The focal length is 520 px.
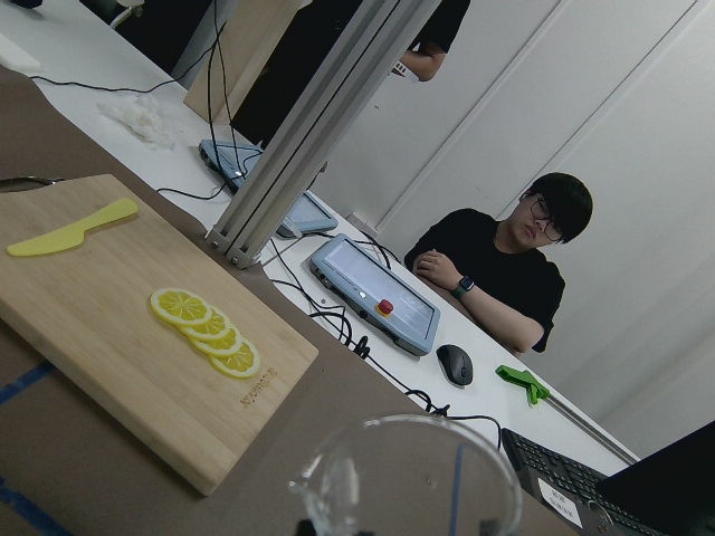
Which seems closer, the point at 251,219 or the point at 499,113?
the point at 251,219

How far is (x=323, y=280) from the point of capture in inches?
39.53

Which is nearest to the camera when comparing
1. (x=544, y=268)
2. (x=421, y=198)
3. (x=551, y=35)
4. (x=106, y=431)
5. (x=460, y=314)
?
(x=106, y=431)

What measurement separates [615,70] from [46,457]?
241.2 centimetres

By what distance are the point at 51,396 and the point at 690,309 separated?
2558 millimetres

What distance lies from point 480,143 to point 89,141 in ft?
6.44

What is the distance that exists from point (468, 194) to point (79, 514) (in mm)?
2282

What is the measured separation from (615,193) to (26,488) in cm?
243.9

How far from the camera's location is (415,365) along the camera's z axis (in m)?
0.98

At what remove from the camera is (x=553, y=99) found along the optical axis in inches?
88.28

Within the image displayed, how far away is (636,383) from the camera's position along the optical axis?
7.590 ft

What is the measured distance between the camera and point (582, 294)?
246.4 centimetres

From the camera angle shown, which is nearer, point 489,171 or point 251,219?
point 251,219

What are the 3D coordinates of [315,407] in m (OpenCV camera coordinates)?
(-0.046, 0.151, 0.554)

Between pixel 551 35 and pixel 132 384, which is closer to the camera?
pixel 132 384

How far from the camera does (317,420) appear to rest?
0.54m

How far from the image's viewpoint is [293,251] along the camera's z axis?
40.54 inches

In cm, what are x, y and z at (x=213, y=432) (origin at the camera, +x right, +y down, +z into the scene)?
(-11.9, 13.7, 42.4)

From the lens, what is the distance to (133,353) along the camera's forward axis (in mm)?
435

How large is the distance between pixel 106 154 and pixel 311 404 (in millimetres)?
420

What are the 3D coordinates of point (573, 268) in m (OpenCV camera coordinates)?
(1.013, 0.011, 2.437)

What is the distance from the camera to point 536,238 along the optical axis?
150.6 centimetres

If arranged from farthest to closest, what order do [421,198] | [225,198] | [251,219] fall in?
[421,198]
[225,198]
[251,219]
